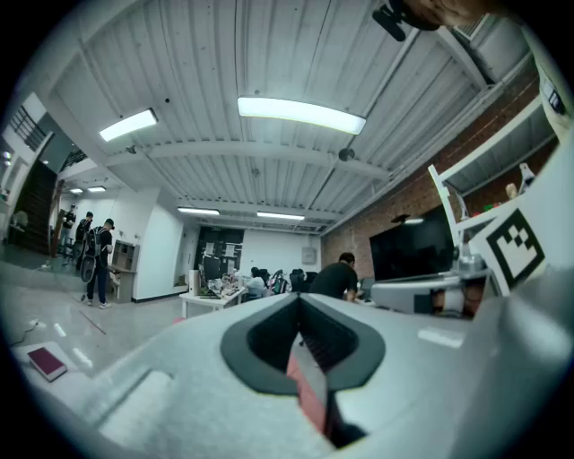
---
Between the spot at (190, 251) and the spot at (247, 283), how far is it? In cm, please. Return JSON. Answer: {"answer_cm": 317}
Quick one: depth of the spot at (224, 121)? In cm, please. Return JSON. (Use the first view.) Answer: {"answer_cm": 141}
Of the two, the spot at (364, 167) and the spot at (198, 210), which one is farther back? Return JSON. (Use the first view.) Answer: {"answer": "spot at (198, 210)"}
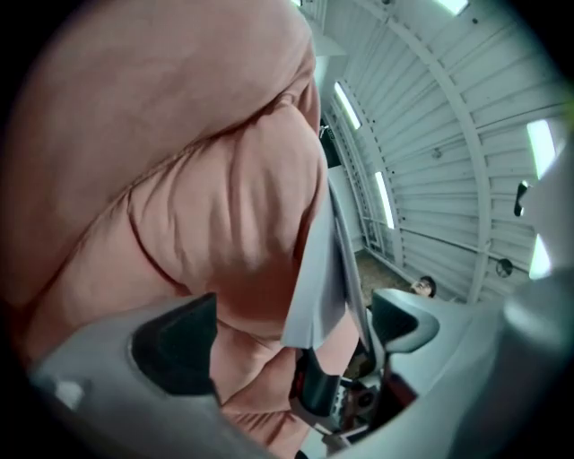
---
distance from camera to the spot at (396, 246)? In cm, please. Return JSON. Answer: {"answer_cm": 285}
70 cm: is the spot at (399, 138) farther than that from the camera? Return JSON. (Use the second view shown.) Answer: {"answer": true}
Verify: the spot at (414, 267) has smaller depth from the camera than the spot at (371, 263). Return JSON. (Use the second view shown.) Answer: {"answer": true}
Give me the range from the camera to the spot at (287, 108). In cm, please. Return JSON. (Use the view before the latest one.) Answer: {"answer_cm": 99}
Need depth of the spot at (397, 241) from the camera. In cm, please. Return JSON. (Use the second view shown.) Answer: {"answer_cm": 283}
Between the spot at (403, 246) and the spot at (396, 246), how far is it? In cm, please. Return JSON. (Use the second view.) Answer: {"answer_cm": 22}
